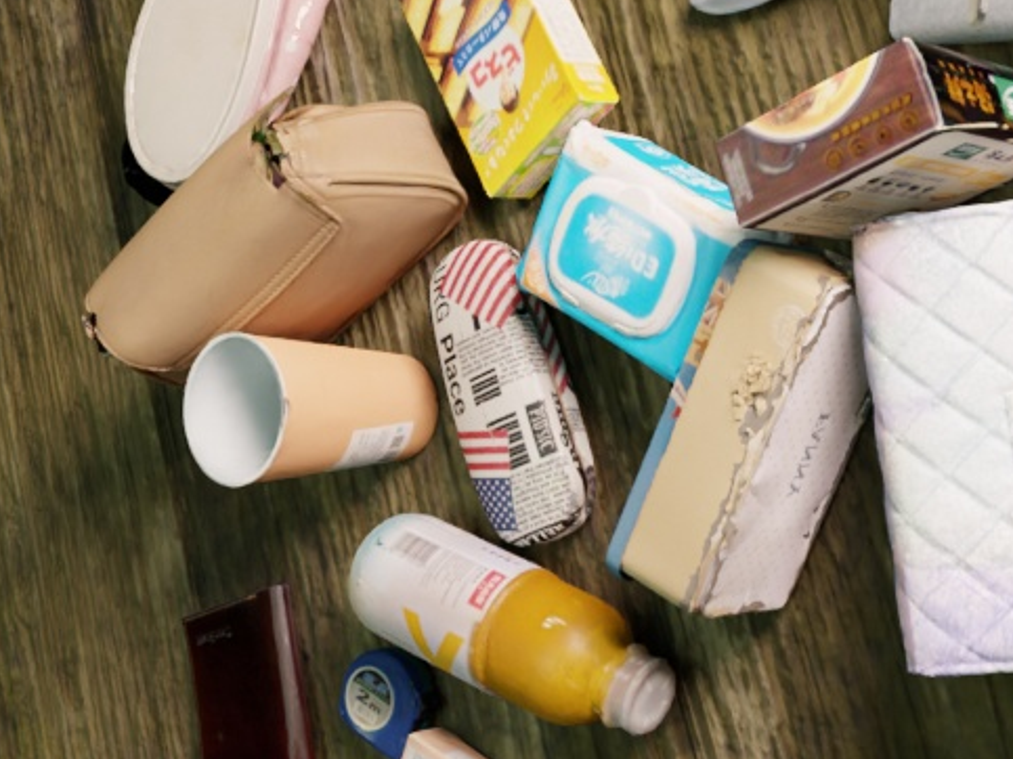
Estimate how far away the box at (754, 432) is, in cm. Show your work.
Endpoints: (828, 262), (687, 611)
Physical size ≈ 17.1 cm
Apparent size = √((828 − 687)² + (611 − 262)²) = 376 px
Focal length ≈ 1920 px
Distance = focal length × physical size ÷ apparent size = 1920 × 17.1 ÷ 376 = 87.3 cm
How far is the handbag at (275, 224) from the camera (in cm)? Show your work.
Endpoints: (132, 369), (426, 110)
Physical size ≈ 21.1 cm
Apparent size = √((426 − 132)² + (369 − 110)²) = 392 px
Distance = focal length × physical size ÷ apparent size = 1920 × 21.1 ÷ 392 = 103.3 cm
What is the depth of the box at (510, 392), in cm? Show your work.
Endpoints: (464, 242), (556, 540)
Physical size ≈ 16.2 cm
Apparent size = √((556 − 464)² + (540 − 242)²) = 312 px
Distance = focal length × physical size ÷ apparent size = 1920 × 16.2 ÷ 312 = 99.7 cm
